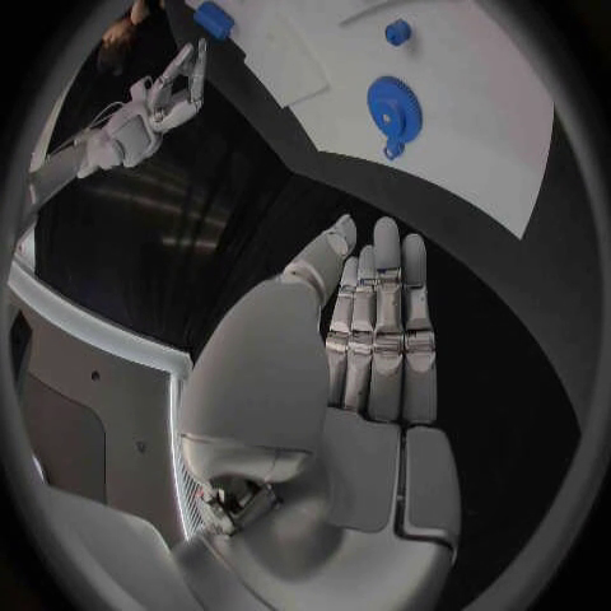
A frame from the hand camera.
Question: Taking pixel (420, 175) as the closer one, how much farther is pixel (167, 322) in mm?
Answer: about 1032 mm

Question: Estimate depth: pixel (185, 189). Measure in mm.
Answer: about 727 mm

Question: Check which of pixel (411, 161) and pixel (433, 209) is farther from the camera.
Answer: pixel (433, 209)

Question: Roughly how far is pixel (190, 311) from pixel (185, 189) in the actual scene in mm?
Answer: about 808 mm

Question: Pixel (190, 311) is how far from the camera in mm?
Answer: about 1244 mm

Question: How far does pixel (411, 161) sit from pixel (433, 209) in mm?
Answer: about 72 mm

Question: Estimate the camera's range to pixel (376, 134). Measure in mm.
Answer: about 170 mm

